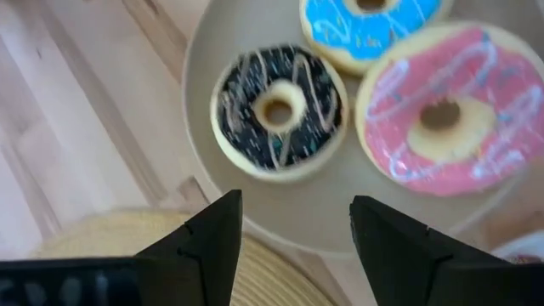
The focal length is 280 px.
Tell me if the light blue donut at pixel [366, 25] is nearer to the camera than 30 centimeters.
Yes.
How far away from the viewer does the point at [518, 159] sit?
About 12.0 centimeters.
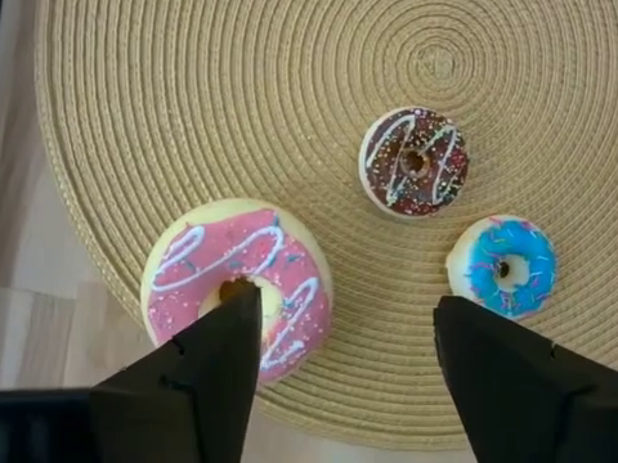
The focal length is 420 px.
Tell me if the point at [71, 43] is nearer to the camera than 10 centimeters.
No.
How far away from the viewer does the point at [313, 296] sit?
About 17.2 centimeters.
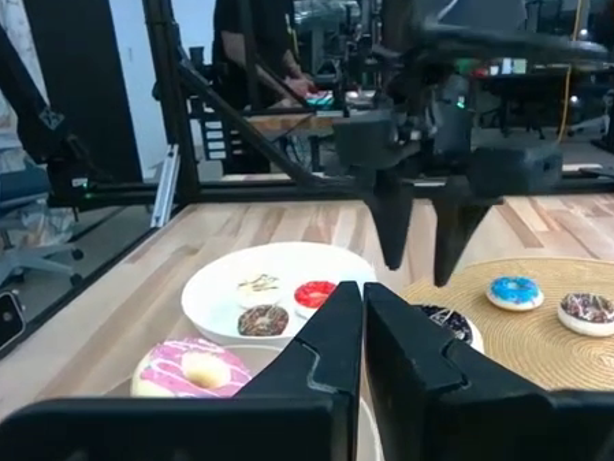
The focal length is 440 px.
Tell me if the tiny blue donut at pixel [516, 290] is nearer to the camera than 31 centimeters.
No.
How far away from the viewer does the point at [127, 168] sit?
About 332.3 centimeters.
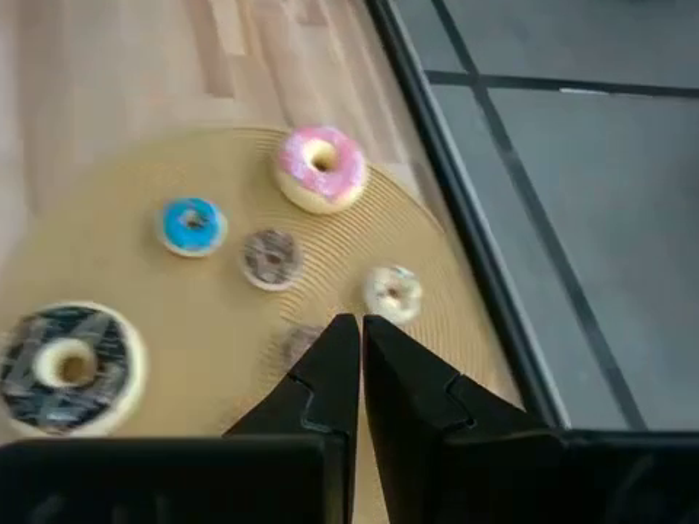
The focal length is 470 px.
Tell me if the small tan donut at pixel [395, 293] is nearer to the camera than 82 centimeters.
Yes.
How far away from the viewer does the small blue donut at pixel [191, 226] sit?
About 34.6 centimeters.
